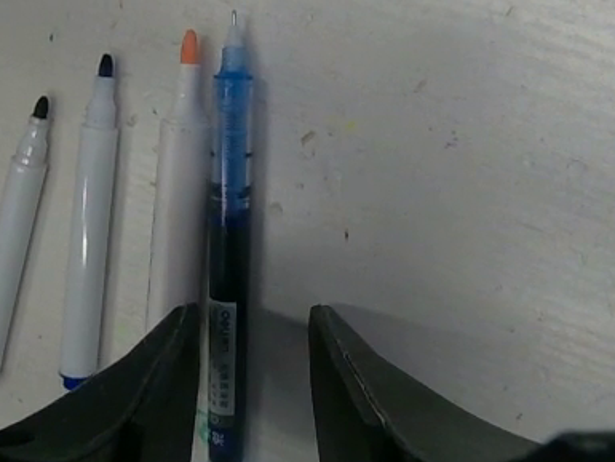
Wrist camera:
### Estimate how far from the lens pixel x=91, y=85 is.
15.0cm

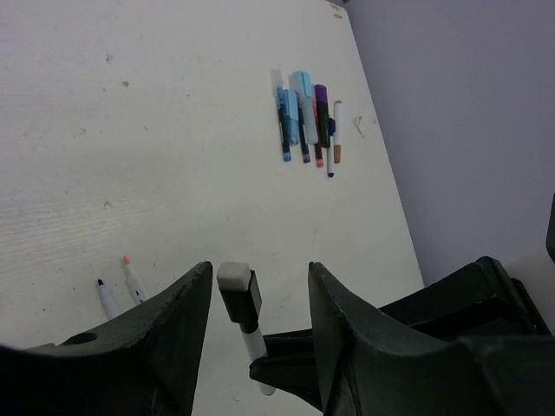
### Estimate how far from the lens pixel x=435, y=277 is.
75.1cm

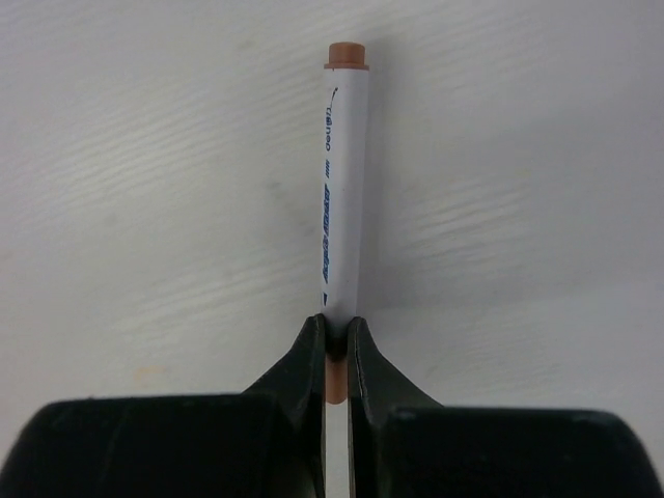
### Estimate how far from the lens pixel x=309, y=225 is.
15.0cm

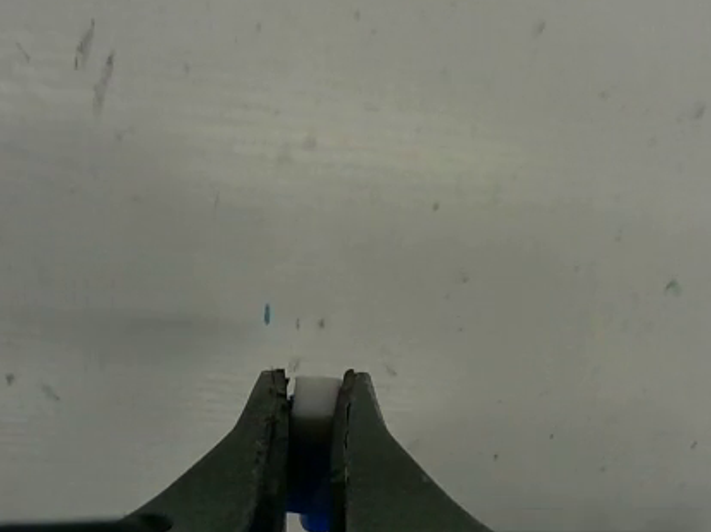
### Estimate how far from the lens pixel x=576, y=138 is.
23.8cm

